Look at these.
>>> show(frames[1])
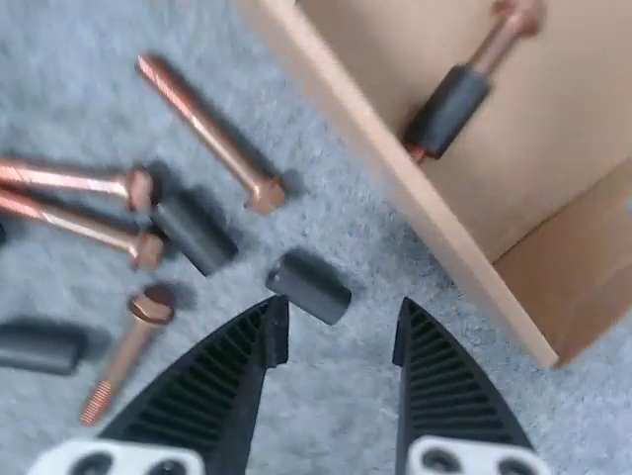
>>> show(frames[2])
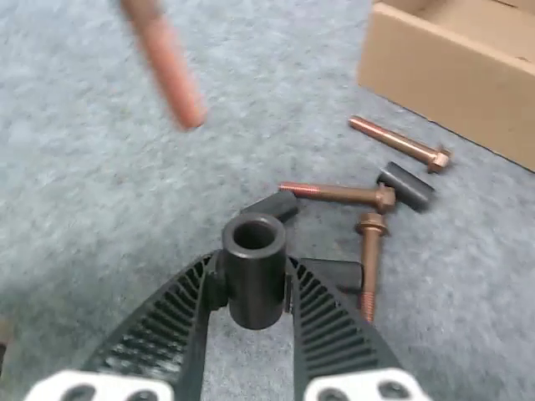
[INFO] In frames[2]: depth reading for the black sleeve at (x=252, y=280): 114mm.
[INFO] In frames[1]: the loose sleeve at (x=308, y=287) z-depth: 187mm.
